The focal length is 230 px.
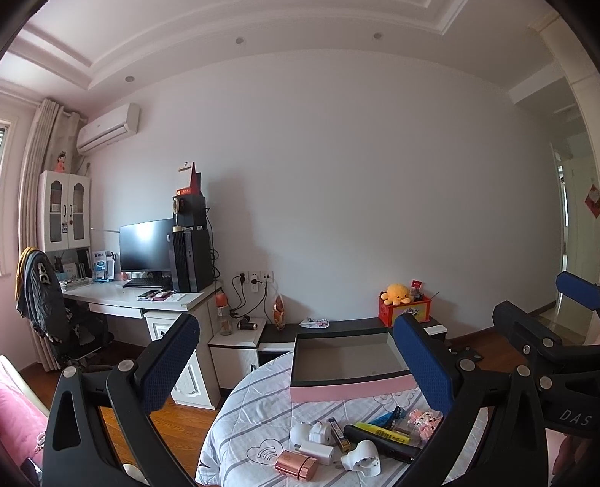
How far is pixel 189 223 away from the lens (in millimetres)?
1300

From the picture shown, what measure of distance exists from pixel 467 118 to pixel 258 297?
7.751 ft

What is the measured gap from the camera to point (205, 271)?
1.399 meters

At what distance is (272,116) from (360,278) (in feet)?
4.399

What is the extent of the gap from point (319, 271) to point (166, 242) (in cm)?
108.4

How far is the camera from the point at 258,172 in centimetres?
156.5

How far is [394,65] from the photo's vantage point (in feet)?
4.892

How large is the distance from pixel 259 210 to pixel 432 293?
1.440m

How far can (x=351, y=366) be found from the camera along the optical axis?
538 mm

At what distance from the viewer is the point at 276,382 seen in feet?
1.611

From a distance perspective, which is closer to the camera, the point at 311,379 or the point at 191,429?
the point at 311,379

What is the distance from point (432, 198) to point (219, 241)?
1.596 meters

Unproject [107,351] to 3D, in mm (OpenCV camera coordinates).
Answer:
(-1865, 1045, 1510)

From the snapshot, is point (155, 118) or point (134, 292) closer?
point (134, 292)

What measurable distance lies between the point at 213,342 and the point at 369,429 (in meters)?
1.181

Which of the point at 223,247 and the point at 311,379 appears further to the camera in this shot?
the point at 223,247

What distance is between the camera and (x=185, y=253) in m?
1.245

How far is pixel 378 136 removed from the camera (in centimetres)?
153.5

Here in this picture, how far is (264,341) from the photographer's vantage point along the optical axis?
132.8 centimetres

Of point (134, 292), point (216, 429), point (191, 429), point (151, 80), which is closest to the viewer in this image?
point (216, 429)

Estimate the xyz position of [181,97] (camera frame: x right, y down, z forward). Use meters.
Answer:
(-1.019, -1.273, 1.553)

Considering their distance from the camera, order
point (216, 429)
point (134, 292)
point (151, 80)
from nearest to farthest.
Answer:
point (216, 429) < point (134, 292) < point (151, 80)

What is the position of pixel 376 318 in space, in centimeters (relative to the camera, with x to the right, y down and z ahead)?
(55.4, 53.6, 156.1)
